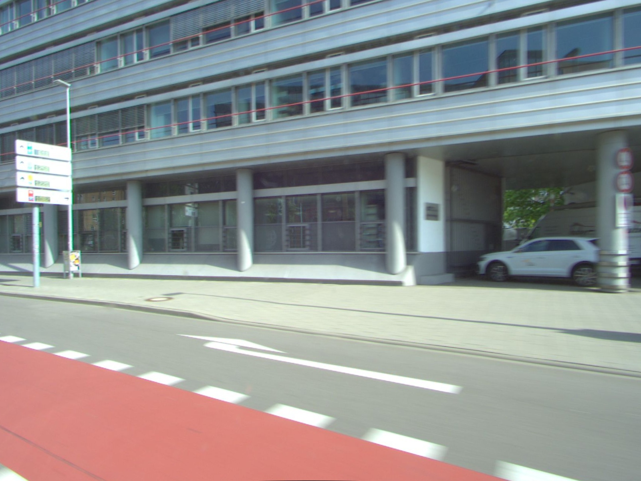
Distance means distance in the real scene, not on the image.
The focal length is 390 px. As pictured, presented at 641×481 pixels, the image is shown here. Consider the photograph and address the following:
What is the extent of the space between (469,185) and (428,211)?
3159 mm

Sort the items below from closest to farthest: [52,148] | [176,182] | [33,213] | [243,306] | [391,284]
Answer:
[243,306] < [391,284] < [52,148] < [176,182] < [33,213]

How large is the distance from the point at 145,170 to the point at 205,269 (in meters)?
4.89

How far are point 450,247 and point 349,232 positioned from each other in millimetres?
3849

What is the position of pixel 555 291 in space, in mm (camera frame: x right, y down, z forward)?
(6811, 1434, 11652)

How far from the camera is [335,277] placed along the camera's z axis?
13879mm

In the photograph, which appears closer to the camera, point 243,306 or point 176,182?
point 243,306

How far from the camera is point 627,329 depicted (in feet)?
23.6

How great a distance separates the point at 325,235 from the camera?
15.1m

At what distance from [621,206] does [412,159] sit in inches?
236

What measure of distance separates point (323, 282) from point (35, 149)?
1188 centimetres

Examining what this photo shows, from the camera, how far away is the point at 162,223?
59.9 ft

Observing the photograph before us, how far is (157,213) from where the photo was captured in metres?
18.5

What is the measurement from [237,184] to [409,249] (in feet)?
23.9

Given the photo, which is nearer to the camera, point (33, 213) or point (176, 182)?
point (176, 182)

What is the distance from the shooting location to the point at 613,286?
10982mm

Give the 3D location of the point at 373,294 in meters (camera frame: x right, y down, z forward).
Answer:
(1.54, 1.51, 11.50)

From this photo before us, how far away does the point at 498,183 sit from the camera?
58.8ft

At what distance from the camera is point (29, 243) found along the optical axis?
71.7 ft

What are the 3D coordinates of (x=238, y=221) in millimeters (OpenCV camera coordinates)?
(-3725, -805, 17606)

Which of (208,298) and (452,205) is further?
(452,205)

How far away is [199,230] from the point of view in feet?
56.8

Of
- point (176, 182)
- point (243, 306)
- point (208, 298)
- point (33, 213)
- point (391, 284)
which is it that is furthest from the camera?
point (33, 213)
